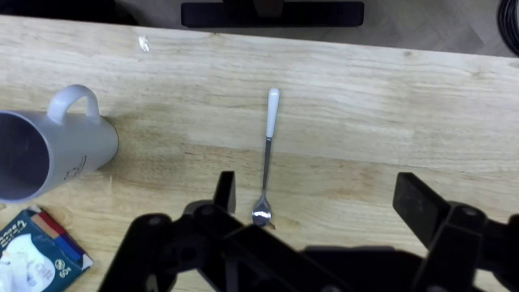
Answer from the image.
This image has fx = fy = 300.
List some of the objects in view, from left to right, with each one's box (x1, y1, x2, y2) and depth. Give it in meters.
white mug: [0, 85, 118, 203], 0.341 m
green cardboard box: [0, 206, 93, 292], 0.388 m
spoon with white handle: [252, 88, 280, 227], 0.384 m

